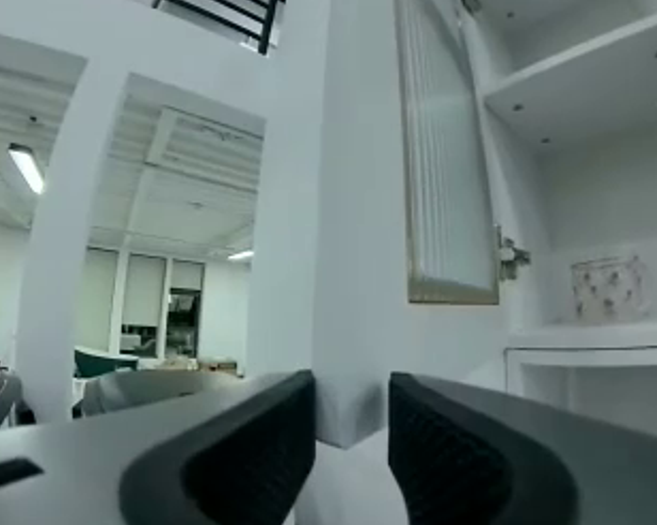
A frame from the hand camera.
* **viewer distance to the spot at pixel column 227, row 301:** 6.20 metres
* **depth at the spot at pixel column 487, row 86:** 0.36 metres
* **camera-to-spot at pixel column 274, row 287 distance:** 1.42 metres
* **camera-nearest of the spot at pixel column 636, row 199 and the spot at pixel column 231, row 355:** The spot at pixel column 636, row 199
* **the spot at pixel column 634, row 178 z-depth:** 0.36 metres
